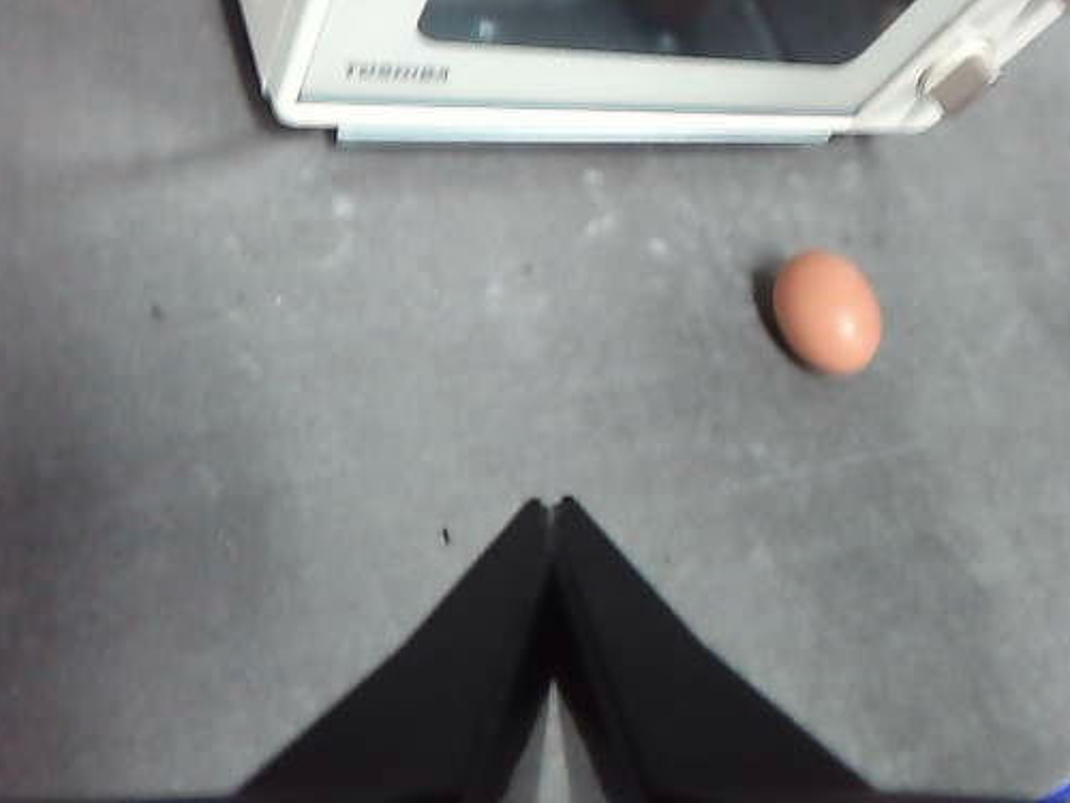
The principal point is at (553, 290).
<question>camera frame is x right, y down, z forward. where is the egg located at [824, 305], in cm?</question>
<answer>(12.0, 0.7, 43.1)</answer>
